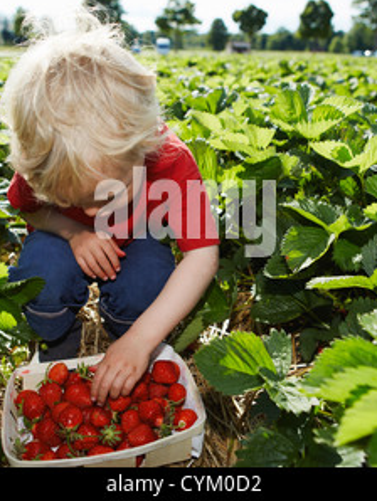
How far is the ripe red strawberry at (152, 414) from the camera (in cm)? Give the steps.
Endpoints: (151, 399), (151, 426)
True span: about 2.9 cm
Span in the image = 426 - 399 = 27 px
Focal length: about 560 px
Depth = focal length * true span / span in the image = 560 * 2.9 / 27 = 60.1 cm
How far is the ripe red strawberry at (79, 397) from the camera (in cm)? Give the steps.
Endpoints: (64, 395), (90, 395)
True span: about 2.9 cm
Span in the image = 90 - 64 = 26 px
Depth = focal length * true span / span in the image = 560 * 2.9 / 26 = 62.5 cm
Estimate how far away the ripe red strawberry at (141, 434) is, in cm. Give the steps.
Endpoints: (127, 441), (154, 430)
True span: about 3.0 cm
Span in the image = sqrt((154 - 127)^2 + (441 - 430)^2) = 29 px
Depth = focal length * true span / span in the image = 560 * 3.0 / 29 = 57.9 cm
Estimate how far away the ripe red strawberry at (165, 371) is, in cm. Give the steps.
Endpoints: (150, 372), (180, 372)
True span: about 3.5 cm
Span in the image = 180 - 150 = 30 px
Depth = focal length * true span / span in the image = 560 * 3.5 / 30 = 65.3 cm
